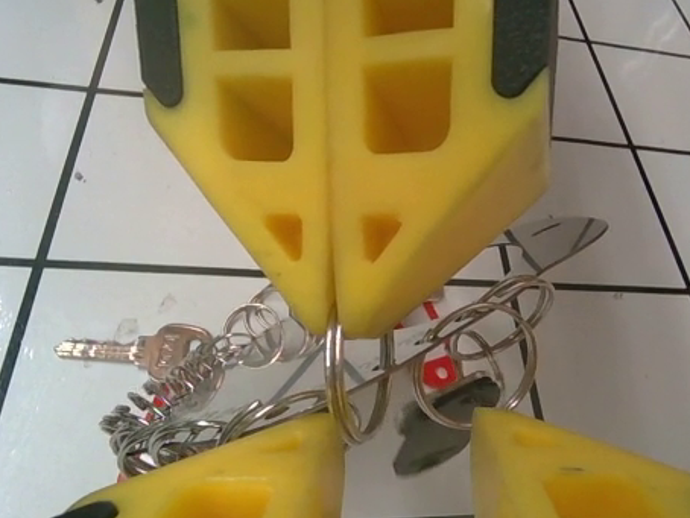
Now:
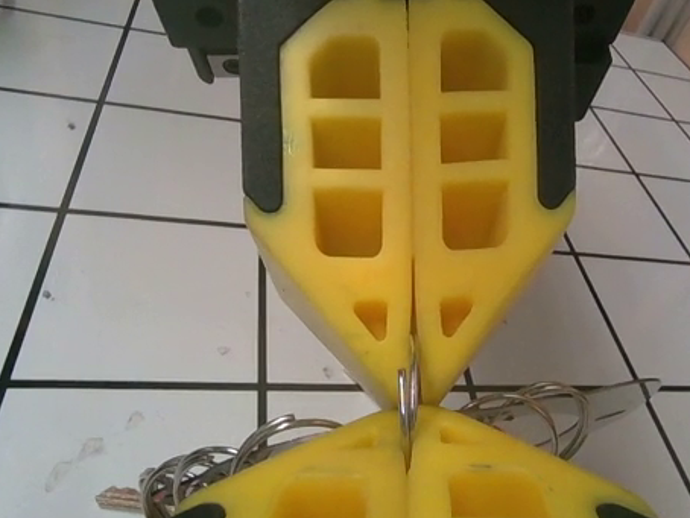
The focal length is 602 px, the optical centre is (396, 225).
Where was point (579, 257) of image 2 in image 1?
[637, 151]
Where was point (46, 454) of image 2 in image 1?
[83, 333]
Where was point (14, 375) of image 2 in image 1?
[50, 256]
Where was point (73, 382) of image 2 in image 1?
[107, 264]
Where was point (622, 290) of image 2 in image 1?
[681, 188]
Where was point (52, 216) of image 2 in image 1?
[81, 96]
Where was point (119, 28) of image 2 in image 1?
out of view
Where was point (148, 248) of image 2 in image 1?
hidden
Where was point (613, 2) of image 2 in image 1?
moved
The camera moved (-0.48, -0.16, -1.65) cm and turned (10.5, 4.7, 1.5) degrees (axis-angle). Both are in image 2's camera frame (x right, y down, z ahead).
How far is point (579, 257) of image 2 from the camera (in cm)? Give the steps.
Same point in image 1: (637, 151)
Lens distortion: small
Without the rotation = (637, 151) rotated by (-10.5, -4.7, -1.5) degrees = (579, 257)
Shift in x = 579 − 579 = 0 px, too small to triangulate
Estimated depth ≈ 39.0 cm
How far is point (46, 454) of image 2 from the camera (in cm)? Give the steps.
Same point in image 1: (83, 333)
Lens distortion: small
Without the rotation = (83, 333) rotated by (-10.5, -4.7, -1.5) degrees = (2, 471)
Shift in x = 2 − 46 = -44 px
Pixels from centre = 2 − 396 = -394 px
Depth = (focal length × move right − pixels from centre × move ahead) ÷ shift = (602 × (-0.48) − (-394) × (-1.65)) ÷ (-44) = (-288.96 − 650.1) ÷ (-44) = -939.06 ÷ (-44) = 21.3 cm
